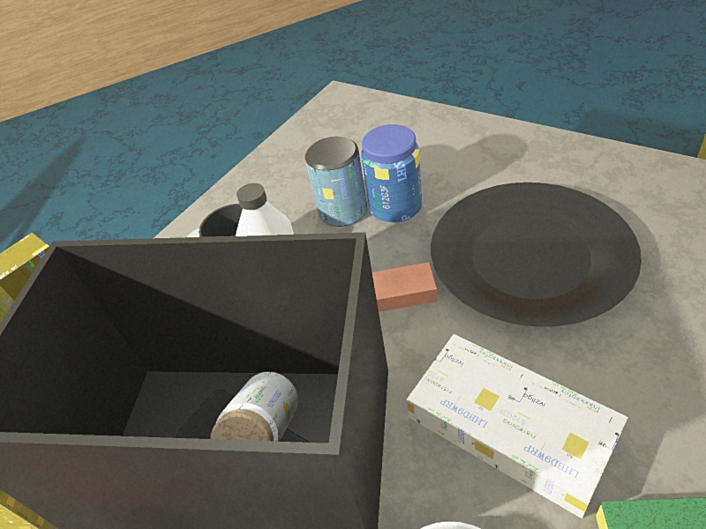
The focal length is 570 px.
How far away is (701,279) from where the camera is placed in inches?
26.59

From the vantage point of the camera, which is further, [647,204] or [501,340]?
[647,204]

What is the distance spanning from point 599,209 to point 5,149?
8.469 feet

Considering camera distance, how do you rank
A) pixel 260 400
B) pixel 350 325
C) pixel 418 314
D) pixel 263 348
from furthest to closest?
pixel 418 314
pixel 263 348
pixel 260 400
pixel 350 325

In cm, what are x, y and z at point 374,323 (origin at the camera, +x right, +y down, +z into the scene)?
(2.0, 5.6, 53.7)

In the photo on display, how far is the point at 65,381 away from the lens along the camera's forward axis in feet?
1.780

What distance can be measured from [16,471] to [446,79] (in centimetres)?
226.9

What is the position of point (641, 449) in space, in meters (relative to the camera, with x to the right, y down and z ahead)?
(0.279, 0.179, 0.550)

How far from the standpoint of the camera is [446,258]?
734 millimetres

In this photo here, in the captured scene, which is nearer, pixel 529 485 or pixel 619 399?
pixel 529 485

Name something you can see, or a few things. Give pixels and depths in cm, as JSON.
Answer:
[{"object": "block", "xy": [404, 286], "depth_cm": 69.9}, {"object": "plate", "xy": [536, 254], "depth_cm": 73.2}, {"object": "jar", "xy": [392, 173], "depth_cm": 74.3}]

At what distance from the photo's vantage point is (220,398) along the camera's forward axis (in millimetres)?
641

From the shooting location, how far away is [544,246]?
740 millimetres

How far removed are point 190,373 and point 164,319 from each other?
4.10 inches

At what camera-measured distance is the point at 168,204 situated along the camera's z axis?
2.068 meters

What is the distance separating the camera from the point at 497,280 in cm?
71.1

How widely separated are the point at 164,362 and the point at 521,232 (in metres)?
0.485

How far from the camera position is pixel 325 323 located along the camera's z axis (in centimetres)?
58.0
